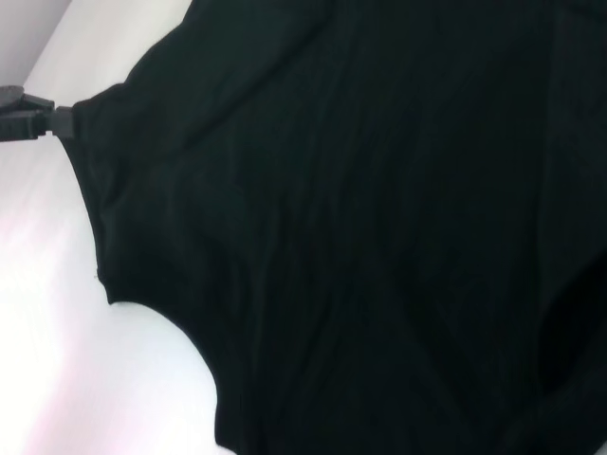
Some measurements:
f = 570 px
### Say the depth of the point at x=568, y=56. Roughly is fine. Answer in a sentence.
It's about 247 millimetres away.

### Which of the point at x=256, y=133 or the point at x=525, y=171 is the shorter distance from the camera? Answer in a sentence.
Pretty sure it's the point at x=525, y=171.

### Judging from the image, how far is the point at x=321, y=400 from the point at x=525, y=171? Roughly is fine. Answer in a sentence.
I get 134 millimetres.

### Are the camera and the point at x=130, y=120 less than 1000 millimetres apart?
Yes

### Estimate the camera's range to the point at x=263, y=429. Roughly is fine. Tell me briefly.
Looks like 277 millimetres.

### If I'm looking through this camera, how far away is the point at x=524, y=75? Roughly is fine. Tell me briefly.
Looks like 257 millimetres.

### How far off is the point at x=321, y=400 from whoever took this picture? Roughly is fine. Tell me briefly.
Maybe 262 millimetres.

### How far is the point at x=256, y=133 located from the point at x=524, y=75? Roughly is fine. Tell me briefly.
Roughly 167 millimetres in a straight line.

